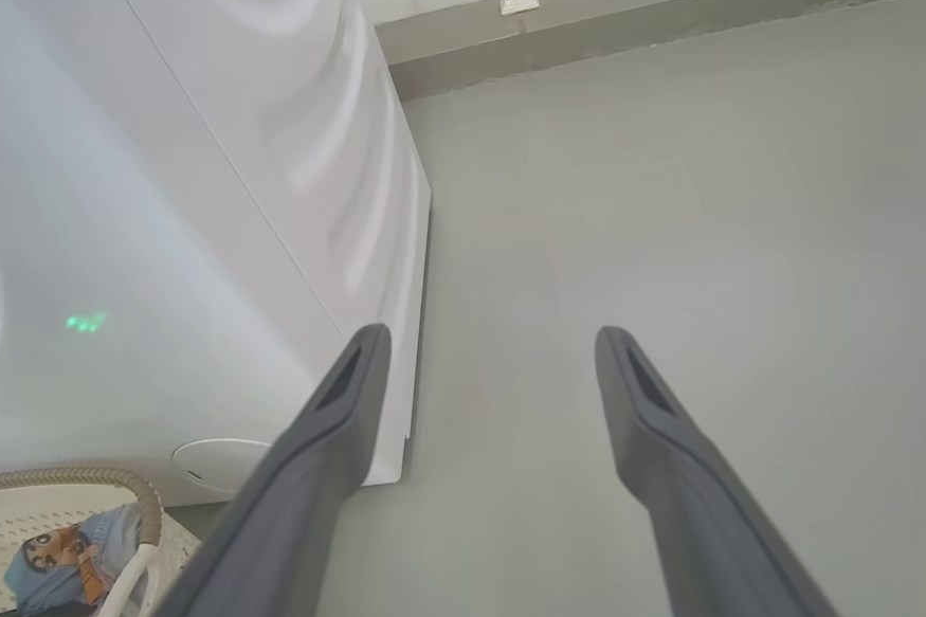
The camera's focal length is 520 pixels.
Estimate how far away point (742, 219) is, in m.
0.58
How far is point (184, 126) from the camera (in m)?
0.23
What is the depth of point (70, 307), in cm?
26.8
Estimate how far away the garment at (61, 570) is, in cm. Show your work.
Physical size ≈ 7.6 cm
Edge pixels: (12, 588), (136, 544)
Size in pixels = √((136 - 12)² + (588 - 544)²) = 132 px
Distance from the camera = focal length · physical size / size in pixels = 520 · 7.6 / 132 = 29.9 cm
